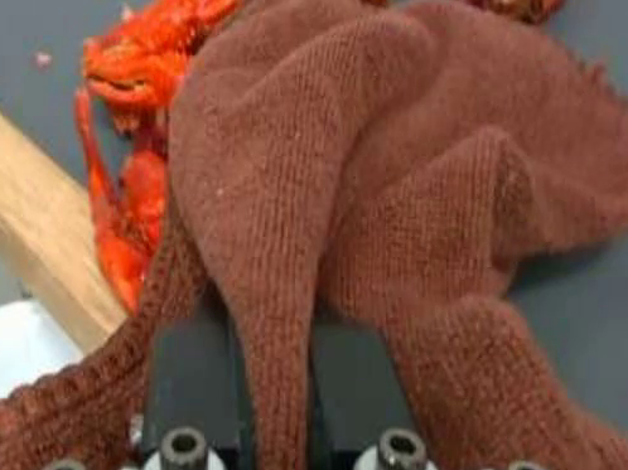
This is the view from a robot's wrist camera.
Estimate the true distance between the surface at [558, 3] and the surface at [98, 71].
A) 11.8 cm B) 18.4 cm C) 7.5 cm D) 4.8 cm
B
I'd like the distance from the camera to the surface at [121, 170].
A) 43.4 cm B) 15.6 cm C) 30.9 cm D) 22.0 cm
D
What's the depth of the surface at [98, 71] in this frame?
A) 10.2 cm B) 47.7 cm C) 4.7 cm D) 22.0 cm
D
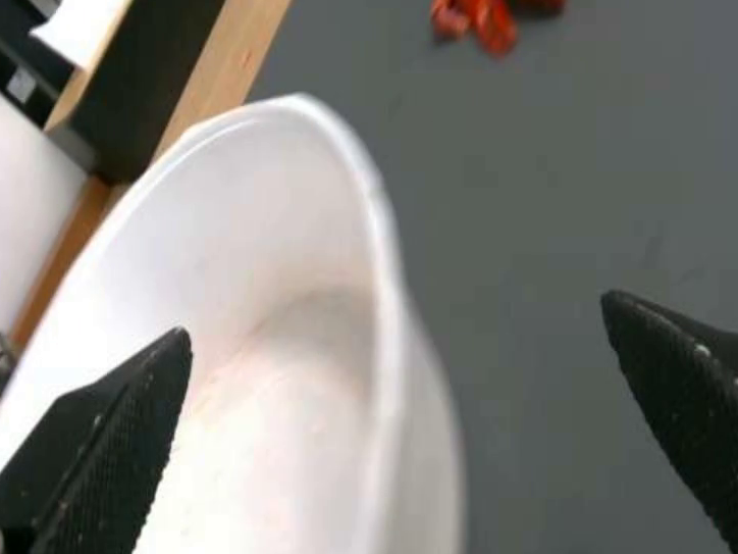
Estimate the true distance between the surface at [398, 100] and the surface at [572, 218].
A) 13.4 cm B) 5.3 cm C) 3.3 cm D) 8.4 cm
A
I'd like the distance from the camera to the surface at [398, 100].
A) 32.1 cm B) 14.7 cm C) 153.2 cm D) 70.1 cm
A
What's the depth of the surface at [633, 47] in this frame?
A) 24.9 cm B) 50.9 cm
A
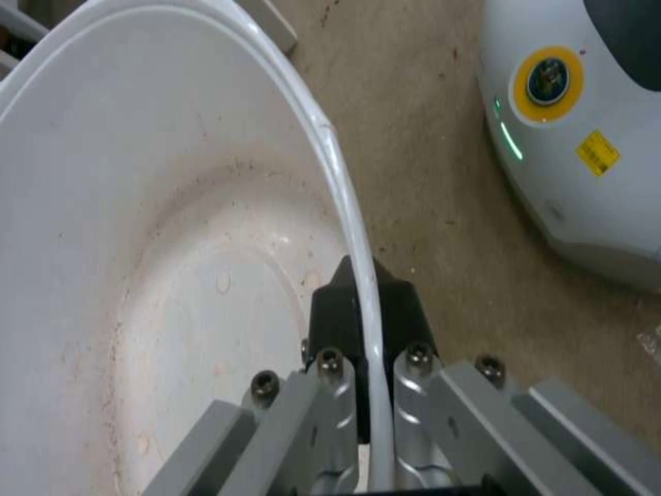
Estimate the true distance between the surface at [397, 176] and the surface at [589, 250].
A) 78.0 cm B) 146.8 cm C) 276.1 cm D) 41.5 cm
D
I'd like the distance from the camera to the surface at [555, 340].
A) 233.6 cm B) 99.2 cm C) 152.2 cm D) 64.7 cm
D
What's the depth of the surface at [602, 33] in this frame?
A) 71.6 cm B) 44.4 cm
B
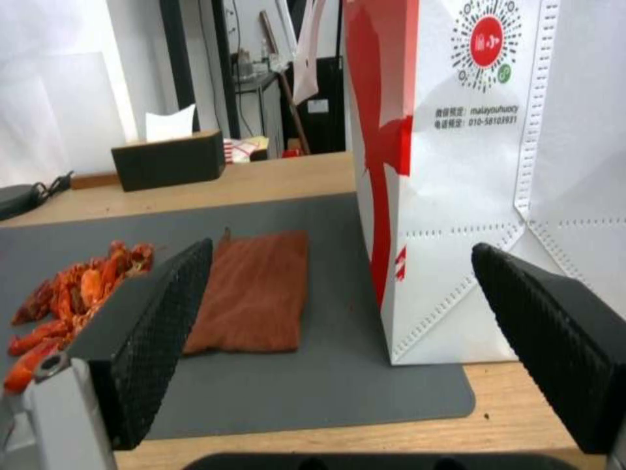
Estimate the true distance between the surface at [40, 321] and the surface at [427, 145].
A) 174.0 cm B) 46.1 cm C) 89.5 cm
B
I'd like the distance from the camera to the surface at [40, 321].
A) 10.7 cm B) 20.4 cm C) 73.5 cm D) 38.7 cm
D
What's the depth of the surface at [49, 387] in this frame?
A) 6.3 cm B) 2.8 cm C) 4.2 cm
A
